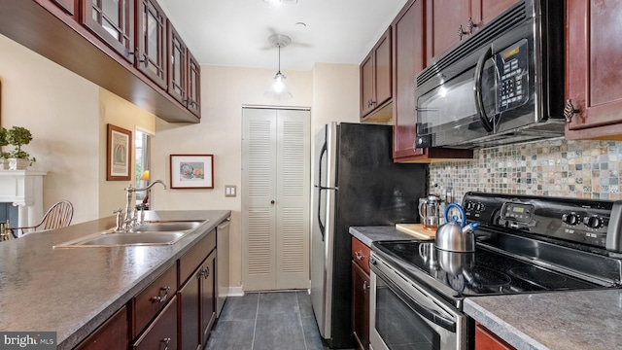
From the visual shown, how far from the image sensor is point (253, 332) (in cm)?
232

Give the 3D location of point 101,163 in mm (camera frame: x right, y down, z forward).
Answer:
(-2276, -121, 3146)

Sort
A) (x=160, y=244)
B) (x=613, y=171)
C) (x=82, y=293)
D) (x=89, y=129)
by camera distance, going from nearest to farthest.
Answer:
(x=82, y=293), (x=613, y=171), (x=160, y=244), (x=89, y=129)

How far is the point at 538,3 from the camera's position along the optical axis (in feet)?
2.92

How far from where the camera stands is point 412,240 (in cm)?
161

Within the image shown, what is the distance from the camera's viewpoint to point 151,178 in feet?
9.88

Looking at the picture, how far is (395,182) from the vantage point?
84.2 inches

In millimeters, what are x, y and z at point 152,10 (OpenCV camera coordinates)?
(-982, -1018, 1790)

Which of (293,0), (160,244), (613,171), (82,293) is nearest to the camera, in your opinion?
(82,293)

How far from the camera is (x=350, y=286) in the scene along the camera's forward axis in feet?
6.88

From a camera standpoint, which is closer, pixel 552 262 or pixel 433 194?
pixel 552 262

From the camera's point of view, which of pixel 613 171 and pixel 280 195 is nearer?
pixel 613 171

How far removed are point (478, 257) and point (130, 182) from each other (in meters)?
3.86

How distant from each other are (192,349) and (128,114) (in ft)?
10.1

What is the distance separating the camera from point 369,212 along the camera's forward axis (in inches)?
83.1

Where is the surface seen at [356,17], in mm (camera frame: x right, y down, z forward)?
(337, -1172, 2162)

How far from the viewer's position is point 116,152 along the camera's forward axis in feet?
11.0

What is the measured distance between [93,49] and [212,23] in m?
1.17

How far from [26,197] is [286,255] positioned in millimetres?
2739

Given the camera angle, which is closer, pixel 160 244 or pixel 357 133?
pixel 160 244

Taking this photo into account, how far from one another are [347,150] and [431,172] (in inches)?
26.3

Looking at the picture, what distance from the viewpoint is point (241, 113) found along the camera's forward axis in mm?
3098

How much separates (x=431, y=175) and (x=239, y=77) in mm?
2167
